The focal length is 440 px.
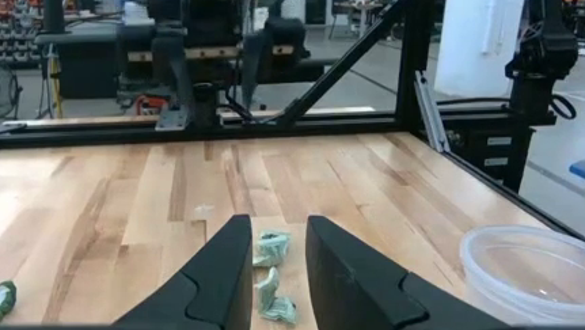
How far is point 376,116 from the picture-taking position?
815 mm

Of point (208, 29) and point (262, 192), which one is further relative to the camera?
point (262, 192)

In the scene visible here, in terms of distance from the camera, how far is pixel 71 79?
1.05 m

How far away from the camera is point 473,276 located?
348mm

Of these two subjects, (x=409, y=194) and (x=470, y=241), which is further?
(x=409, y=194)

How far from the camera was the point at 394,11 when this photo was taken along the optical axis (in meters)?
0.76

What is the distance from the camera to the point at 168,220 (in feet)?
1.57

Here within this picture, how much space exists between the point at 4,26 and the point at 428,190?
4.20m

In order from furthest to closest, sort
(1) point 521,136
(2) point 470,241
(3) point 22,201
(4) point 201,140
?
(1) point 521,136 > (4) point 201,140 > (3) point 22,201 > (2) point 470,241

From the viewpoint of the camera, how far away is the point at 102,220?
0.47 m

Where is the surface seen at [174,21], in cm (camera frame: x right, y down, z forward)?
(-11.8, -14.3, 42.2)

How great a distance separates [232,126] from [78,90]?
1.834ft

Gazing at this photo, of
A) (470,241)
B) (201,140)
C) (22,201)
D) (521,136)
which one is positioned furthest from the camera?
(521,136)

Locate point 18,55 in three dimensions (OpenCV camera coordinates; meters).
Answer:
(-2.456, -0.987, 3.640)

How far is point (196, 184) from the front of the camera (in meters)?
0.57

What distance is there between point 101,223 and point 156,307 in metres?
0.45

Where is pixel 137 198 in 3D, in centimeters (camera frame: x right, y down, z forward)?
(-19.1, 4.2, 52.3)

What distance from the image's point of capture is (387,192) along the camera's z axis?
22.24 inches

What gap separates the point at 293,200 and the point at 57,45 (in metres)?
0.77

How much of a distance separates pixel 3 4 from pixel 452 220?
4.30 meters

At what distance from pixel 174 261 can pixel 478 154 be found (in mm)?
696

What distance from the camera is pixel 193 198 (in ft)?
1.74

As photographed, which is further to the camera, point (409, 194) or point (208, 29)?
point (409, 194)
